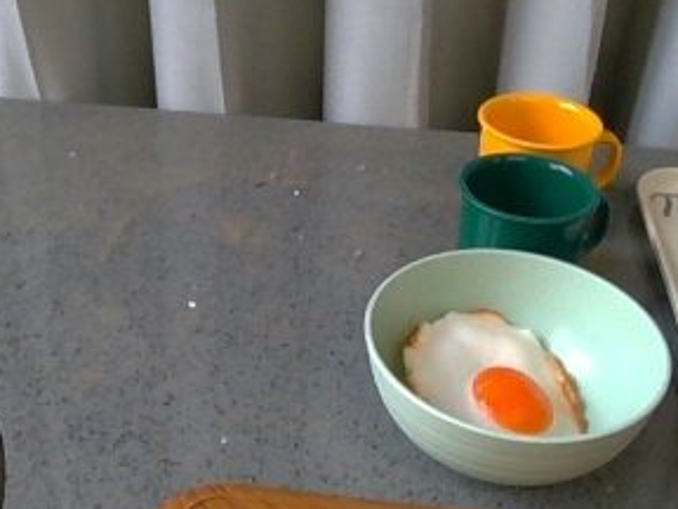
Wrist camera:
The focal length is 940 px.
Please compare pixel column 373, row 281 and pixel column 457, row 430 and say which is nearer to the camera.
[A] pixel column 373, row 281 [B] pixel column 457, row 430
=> [B]
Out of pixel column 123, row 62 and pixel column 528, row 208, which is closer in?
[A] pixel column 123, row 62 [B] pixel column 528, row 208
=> [B]
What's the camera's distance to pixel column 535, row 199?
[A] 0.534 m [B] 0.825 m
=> [A]
